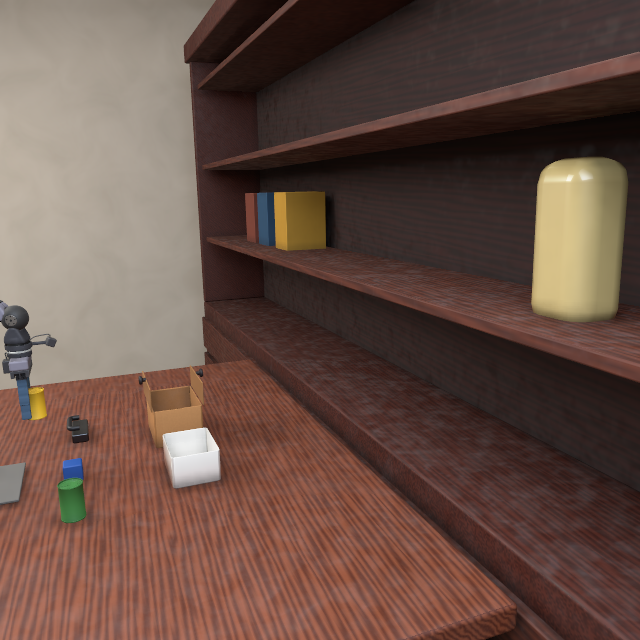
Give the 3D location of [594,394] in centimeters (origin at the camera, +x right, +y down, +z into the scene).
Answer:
(67.7, 18.4, 149.0)

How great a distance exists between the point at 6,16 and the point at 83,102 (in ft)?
2.165

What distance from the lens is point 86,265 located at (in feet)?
14.249

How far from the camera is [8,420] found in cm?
213.1

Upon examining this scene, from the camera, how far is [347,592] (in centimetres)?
117.6

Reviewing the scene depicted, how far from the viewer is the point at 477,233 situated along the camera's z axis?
1866 millimetres

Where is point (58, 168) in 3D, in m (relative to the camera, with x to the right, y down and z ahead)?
(-1.801, -1.043, 4.162)

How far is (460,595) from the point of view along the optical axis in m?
1.161

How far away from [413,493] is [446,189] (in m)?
1.001

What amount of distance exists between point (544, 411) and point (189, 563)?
39.65 inches

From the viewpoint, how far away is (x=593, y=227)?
1156 mm

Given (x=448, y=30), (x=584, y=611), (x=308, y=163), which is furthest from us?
(x=308, y=163)

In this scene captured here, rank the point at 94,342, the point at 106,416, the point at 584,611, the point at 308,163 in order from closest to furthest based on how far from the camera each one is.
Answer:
the point at 584,611
the point at 106,416
the point at 308,163
the point at 94,342

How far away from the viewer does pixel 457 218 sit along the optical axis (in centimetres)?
195.6

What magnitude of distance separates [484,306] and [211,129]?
2.900 meters

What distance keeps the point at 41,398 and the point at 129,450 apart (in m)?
0.306

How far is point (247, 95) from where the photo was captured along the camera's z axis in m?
3.858

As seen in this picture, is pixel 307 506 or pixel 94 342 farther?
pixel 94 342

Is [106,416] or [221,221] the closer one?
[106,416]

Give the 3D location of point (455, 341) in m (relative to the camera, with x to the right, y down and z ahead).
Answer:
(0.456, 0.072, 2.034)

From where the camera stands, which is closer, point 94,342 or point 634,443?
point 634,443

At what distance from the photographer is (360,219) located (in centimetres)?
262.7

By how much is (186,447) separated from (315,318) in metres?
1.577
